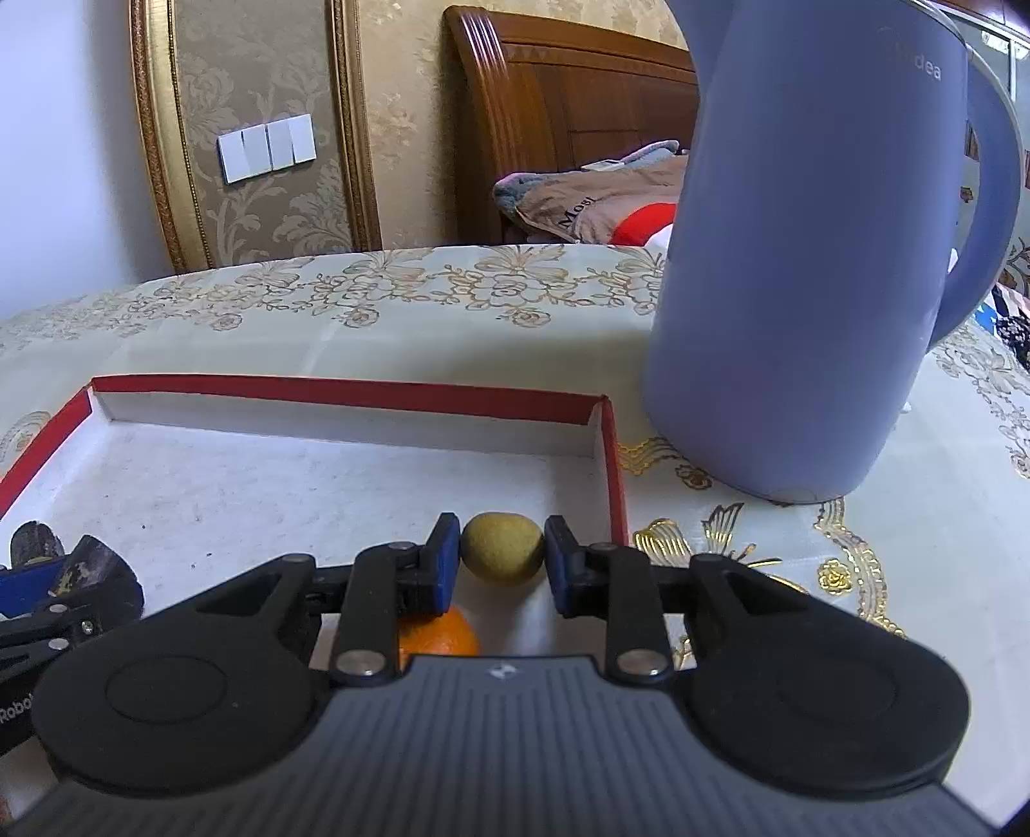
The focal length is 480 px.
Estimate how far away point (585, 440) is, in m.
0.212
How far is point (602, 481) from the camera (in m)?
0.188
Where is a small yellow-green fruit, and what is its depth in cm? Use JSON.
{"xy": [503, 548], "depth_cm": 12.9}
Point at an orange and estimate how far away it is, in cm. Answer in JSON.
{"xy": [441, 635], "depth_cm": 11.0}
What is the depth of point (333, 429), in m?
0.228
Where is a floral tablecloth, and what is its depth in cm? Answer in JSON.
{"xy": [387, 322], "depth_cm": 33.1}
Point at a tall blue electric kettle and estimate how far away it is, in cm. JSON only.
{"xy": [812, 258], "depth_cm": 14.7}
